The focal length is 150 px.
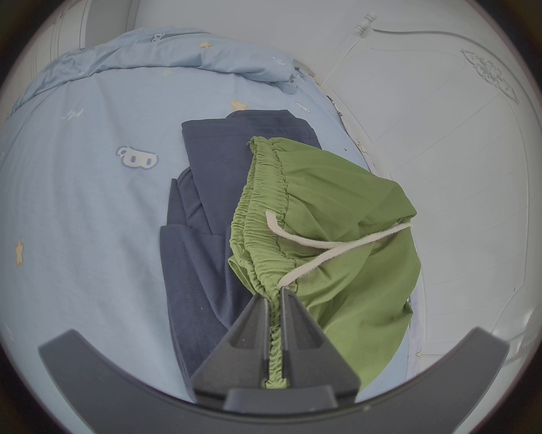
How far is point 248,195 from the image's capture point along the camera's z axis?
0.429 feet

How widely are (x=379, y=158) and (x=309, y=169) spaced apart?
41.2cm

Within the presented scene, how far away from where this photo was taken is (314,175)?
144 mm

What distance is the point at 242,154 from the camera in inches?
7.01

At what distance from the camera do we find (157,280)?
0.338 ft

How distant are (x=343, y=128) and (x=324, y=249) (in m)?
0.485

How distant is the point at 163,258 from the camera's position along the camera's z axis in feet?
0.363

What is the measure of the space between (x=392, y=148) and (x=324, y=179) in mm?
411

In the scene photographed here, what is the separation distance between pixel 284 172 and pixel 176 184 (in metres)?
0.116

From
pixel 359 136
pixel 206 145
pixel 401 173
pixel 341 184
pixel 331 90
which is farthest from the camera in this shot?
pixel 331 90

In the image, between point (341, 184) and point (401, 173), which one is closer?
point (341, 184)

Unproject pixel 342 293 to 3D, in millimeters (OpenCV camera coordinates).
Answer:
(72, 76, 126)

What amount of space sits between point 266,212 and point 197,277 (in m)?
0.083

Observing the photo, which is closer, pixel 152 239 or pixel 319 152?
pixel 152 239

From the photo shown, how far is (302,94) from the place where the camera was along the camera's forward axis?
0.410m

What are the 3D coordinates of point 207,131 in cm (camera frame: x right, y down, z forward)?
(-8.5, -11.6, 17.2)

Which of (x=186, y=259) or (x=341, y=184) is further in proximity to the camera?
(x=341, y=184)

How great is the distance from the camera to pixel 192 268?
0.116 metres

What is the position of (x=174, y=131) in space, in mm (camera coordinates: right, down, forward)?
(-132, -118, 161)

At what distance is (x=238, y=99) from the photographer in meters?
0.245

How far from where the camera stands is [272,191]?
12.9 centimetres

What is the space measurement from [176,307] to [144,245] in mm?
62

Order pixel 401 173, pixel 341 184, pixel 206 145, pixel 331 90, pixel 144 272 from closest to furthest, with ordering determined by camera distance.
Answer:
pixel 144 272 < pixel 341 184 < pixel 206 145 < pixel 401 173 < pixel 331 90
